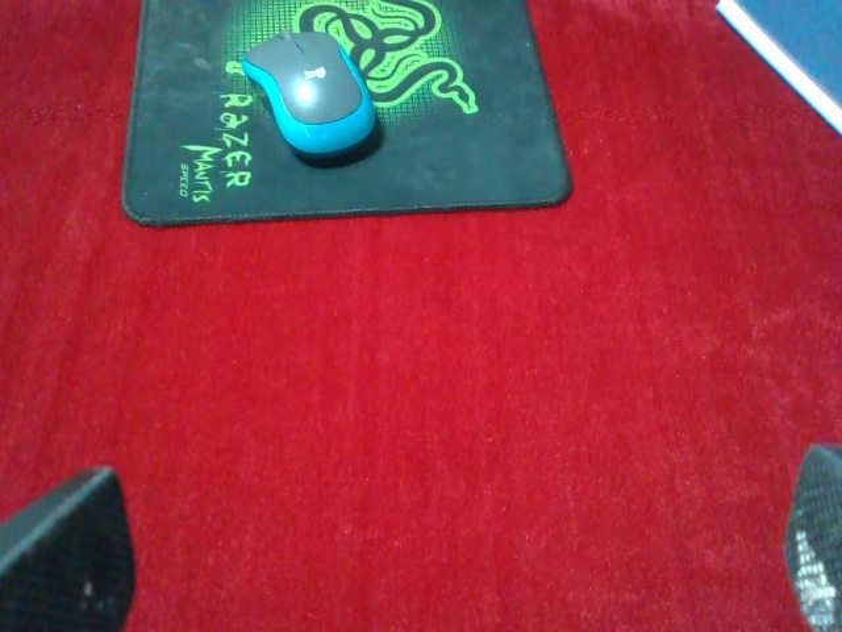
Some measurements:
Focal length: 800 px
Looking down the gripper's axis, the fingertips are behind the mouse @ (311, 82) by 14 in.
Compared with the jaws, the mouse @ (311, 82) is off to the left.
